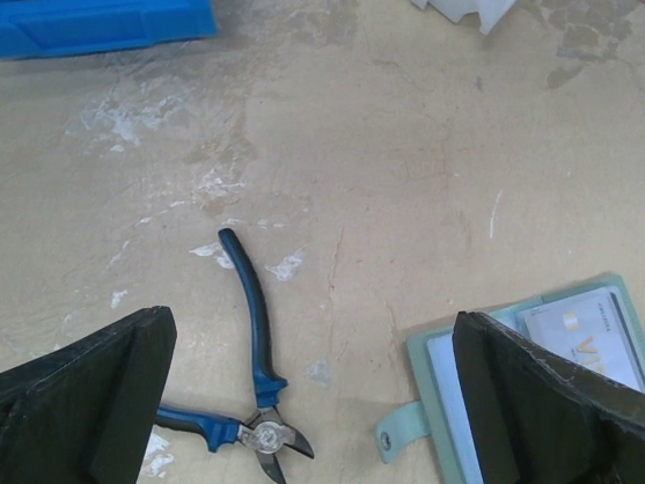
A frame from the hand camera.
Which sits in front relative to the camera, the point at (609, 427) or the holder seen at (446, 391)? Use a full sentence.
Between the holder seen at (446, 391) and the point at (609, 427), the nearer to the camera turns out to be the point at (609, 427).
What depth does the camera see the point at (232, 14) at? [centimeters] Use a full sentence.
The point at (232, 14) lies at roughly 35.8 cm from the camera.
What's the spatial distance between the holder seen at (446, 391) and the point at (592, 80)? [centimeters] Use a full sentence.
Measured point to point, the holder seen at (446, 391) and the point at (592, 80) are 25.7 cm apart.
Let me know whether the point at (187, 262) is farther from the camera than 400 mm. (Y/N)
N
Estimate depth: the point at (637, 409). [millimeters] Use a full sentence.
The camera sees the point at (637, 409) at a depth of 75 mm.
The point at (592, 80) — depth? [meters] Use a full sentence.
The estimated depth of the point at (592, 80) from the camera is 0.368 m.
